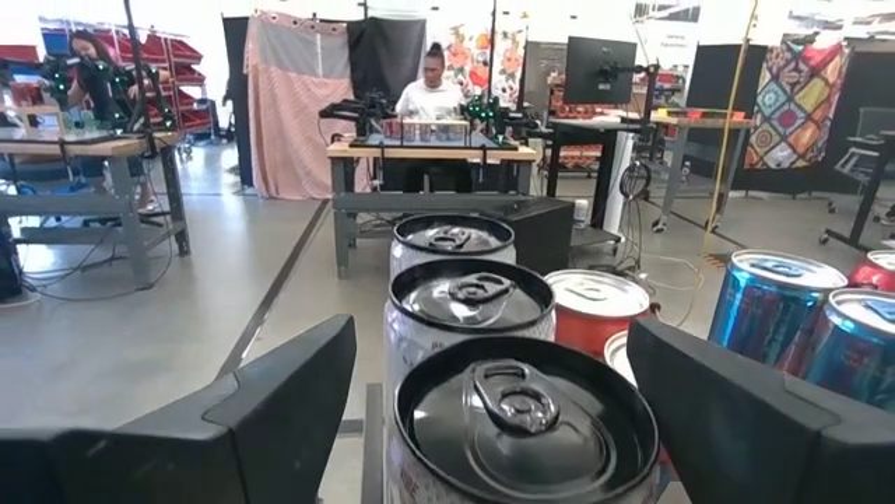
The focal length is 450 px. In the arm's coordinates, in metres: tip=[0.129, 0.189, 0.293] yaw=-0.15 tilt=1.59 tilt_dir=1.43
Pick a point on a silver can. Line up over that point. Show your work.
Silver can: at (437, 235)
Where the gripper would land: (490, 362)
Offset right in the picture ~ -0.017 m
Offset up in the picture ~ 0.092 m
Picture right, in the arm's axes = (cos(yaw), sin(yaw)) = (cos(-0.15), sin(-0.15)) = (0.989, -0.149)
Picture up, in the arm's axes = (-sin(yaw), cos(yaw)) = (0.149, 0.989)
Move = offset right * picture right + offset up * picture up = -0.017 * (0.989, -0.149) + 0.092 * (0.149, 0.989) = (-0.003, 0.094) m
Target = tip + move = (0.129, 0.189) + (-0.003, 0.094) = (0.126, 0.283) m
Distance to move = sqrt((-0.003)**2 + 0.094**2) = 0.094 m
Lined up already (within 0.02 m)? 0.094 >= 0.02, so no
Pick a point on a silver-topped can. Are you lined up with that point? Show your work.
Silver-topped can: at (778, 286)
Where the gripper would land: (490, 362)
Offset right in the picture ~ 0.153 m
Offset up in the picture ~ 0.108 m
Picture right, in the arm's axes = (cos(yaw), sin(yaw)) = (cos(-0.15), sin(-0.15)) = (0.989, -0.149)
Picture up, in the arm's axes = (-sin(yaw), cos(yaw)) = (0.149, 0.989)
Move = offset right * picture right + offset up * picture up = 0.153 * (0.989, -0.149) + 0.108 * (0.149, 0.989) = (0.167, 0.084) m
Target = tip + move = (0.129, 0.189) + (0.167, 0.084) = (0.296, 0.273) m
Distance to move = sqrt(0.167**2 + 0.084**2) = 0.187 m
Lined up (within 0.02 m)? 0.187 >= 0.02, so no
